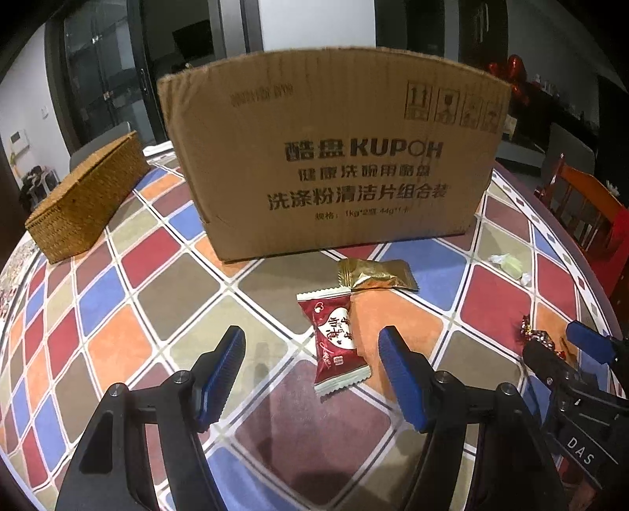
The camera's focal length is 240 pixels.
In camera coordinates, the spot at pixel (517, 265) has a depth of 16 centimeters.
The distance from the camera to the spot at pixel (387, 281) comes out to 16 centimeters.
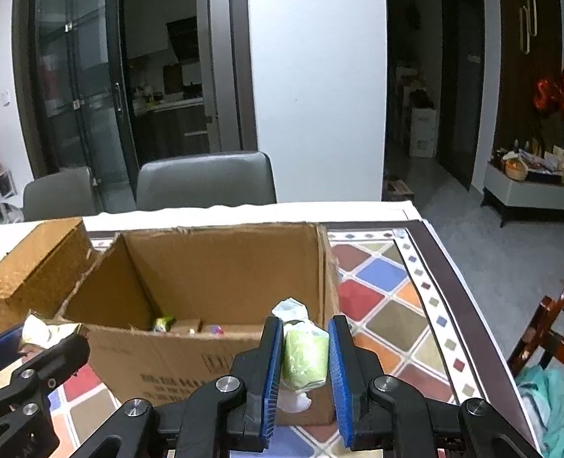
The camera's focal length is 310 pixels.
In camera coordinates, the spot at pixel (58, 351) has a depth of 11 centimeters.
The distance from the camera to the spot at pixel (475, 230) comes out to 185 centimeters.
